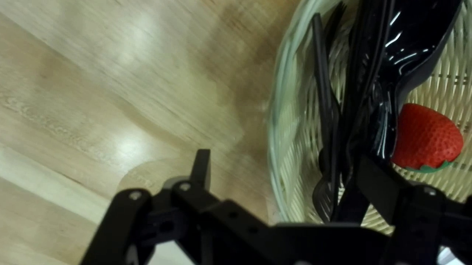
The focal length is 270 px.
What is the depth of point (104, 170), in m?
0.203
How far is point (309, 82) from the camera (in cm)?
18.9
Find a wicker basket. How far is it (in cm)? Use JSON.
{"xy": [274, 147], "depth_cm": 16.8}
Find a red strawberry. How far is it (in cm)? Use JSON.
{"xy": [427, 136], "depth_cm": 17.5}
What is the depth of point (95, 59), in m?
0.172
